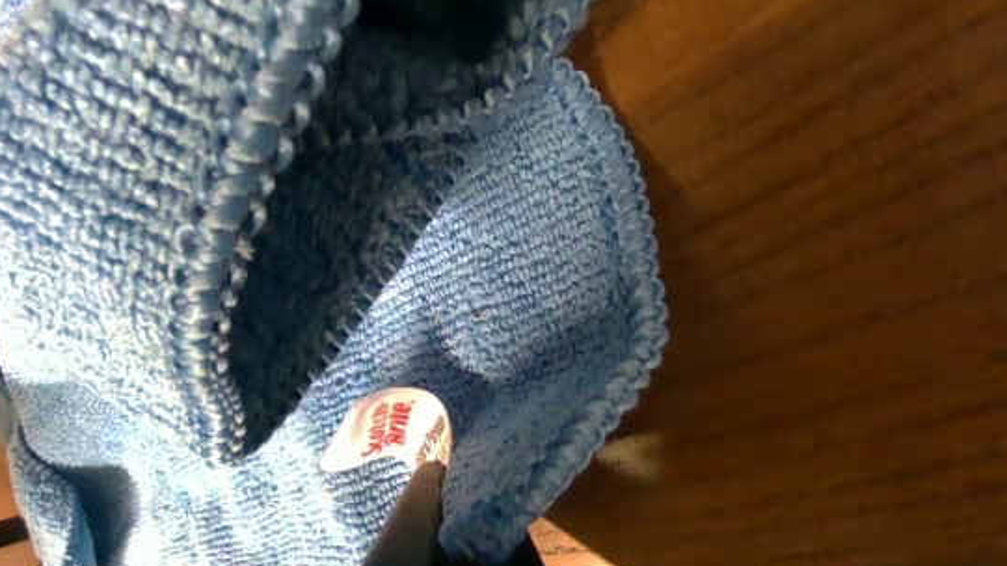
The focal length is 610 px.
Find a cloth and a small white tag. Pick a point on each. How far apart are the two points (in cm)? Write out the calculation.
Cloth: at (363, 164), depth ≈ 7.6 cm
Small white tag: at (395, 425), depth ≈ 10.9 cm
Offset across the image ≈ 4.0 cm
Depth offset = 10.9 − 7.6 = 3.3 cm
Straight-line distance = √(offset across the image² + depth offset²) = √(4.0² + 3.3²) = 5.2 cm
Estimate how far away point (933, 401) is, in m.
0.063
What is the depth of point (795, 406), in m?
0.072
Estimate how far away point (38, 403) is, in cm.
17.8
